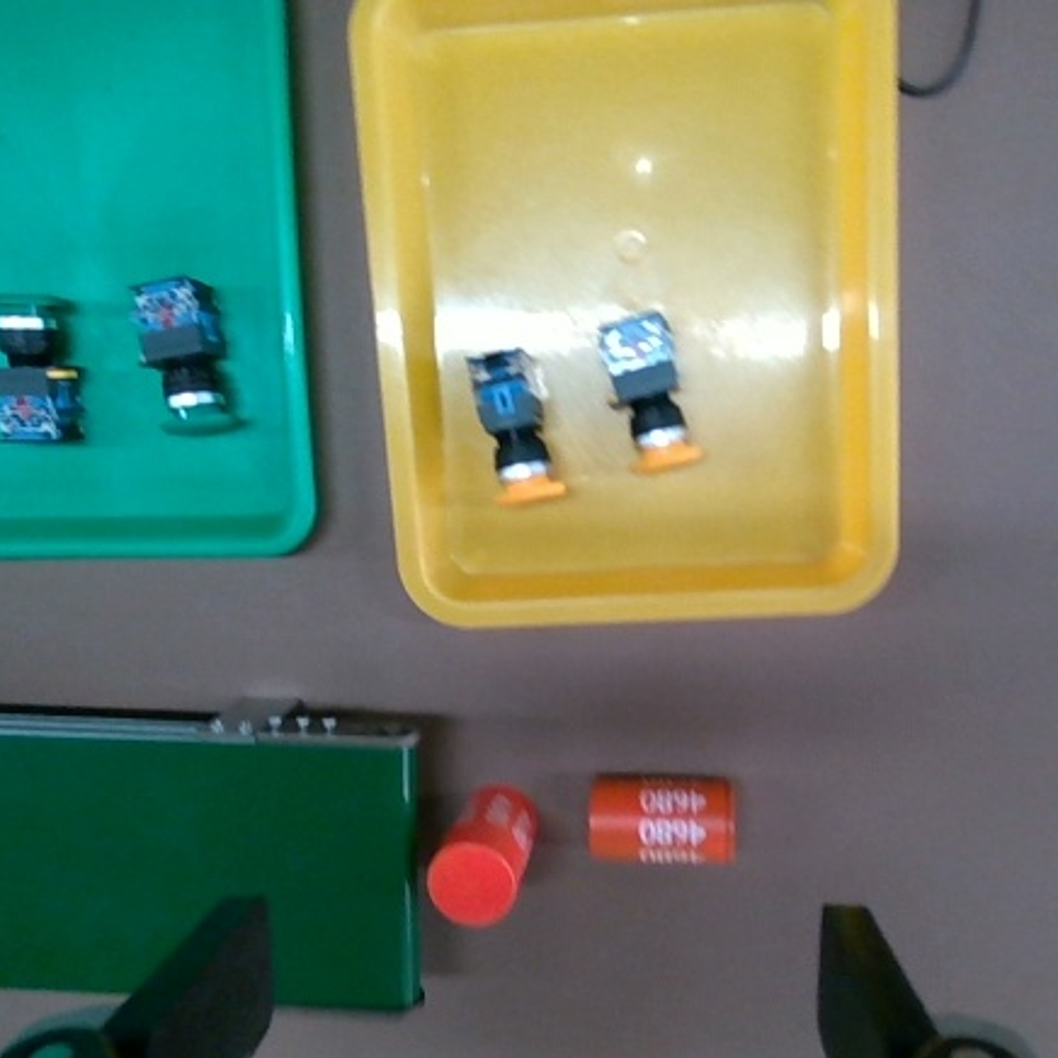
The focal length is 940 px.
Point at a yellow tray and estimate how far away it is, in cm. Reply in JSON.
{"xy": [578, 163], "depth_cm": 48.7}
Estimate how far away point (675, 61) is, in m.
0.475
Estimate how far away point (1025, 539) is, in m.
0.509
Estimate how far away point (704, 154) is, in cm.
48.2
